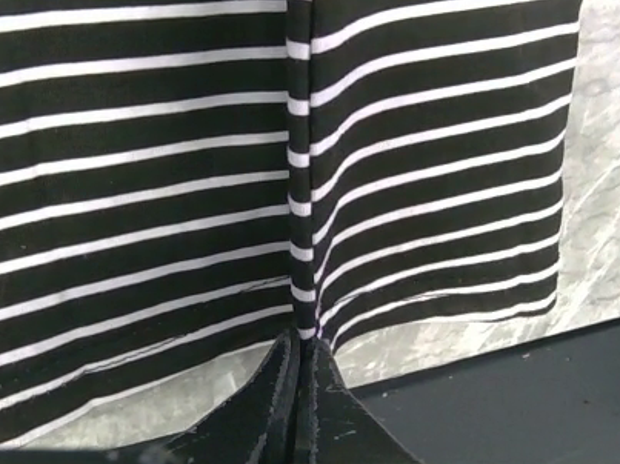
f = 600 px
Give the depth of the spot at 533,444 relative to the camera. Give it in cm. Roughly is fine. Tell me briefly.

From the lens, the spot at 533,444 is about 26 cm away.

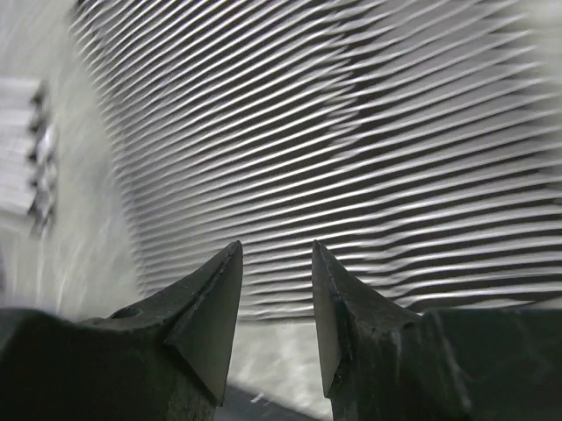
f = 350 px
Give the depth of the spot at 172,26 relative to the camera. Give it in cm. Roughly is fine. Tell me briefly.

From the lens, the spot at 172,26 is about 34 cm away.

